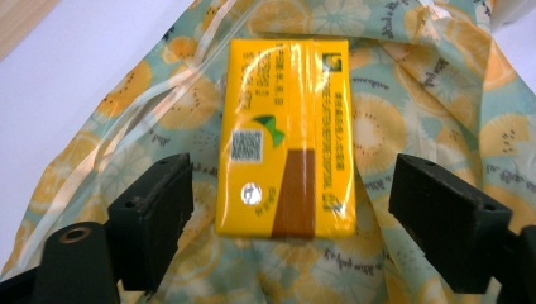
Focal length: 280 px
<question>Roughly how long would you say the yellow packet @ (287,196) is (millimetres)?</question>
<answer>I'd put the yellow packet @ (287,196) at 63 millimetres.</answer>
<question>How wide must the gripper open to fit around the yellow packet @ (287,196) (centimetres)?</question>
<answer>3.9 centimetres</answer>
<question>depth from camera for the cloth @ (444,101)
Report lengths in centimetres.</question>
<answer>I'd say 15.9 centimetres.</answer>
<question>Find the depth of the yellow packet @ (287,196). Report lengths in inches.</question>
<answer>It's 3.1 inches away.</answer>
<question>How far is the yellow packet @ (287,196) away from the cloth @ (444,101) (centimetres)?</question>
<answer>Around 13.3 centimetres.</answer>
